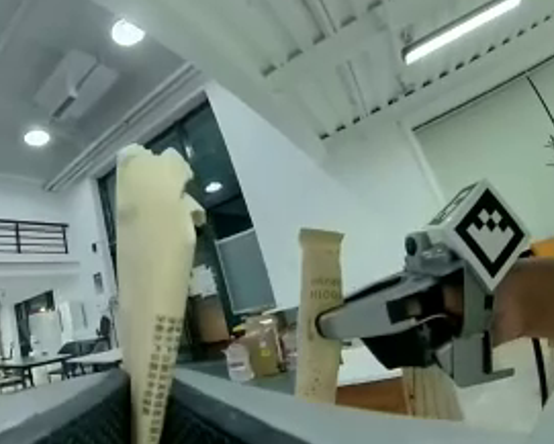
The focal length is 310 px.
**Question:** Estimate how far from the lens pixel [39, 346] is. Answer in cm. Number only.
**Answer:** 611.3

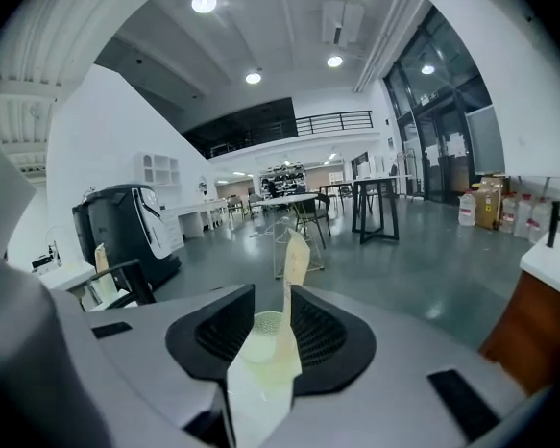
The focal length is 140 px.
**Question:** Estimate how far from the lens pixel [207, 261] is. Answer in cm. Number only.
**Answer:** 177.2

